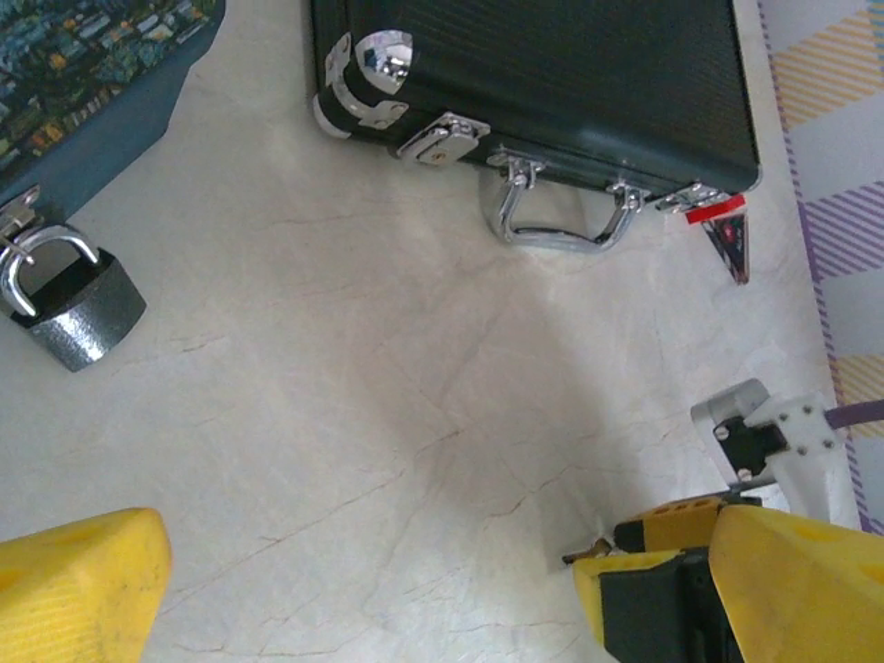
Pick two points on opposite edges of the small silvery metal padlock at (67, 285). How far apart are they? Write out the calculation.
Physical size ≈ 3.0 cm
Edges: (28, 329), (100, 249)
Size in pixels = √((100 - 28)² + (329 - 249)²) = 108 px
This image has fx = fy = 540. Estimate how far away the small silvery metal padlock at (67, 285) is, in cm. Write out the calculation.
Depth = focal length · physical size / size in pixels = 540 · 3.0 / 108 = 15.0 cm
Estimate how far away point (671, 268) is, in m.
0.40
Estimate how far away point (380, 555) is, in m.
0.23
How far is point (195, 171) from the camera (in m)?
0.21
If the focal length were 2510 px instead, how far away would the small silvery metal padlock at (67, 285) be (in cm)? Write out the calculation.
Depth = focal length · physical size / size in pixels = 2510 · 3.0 / 108 = 69.7 cm
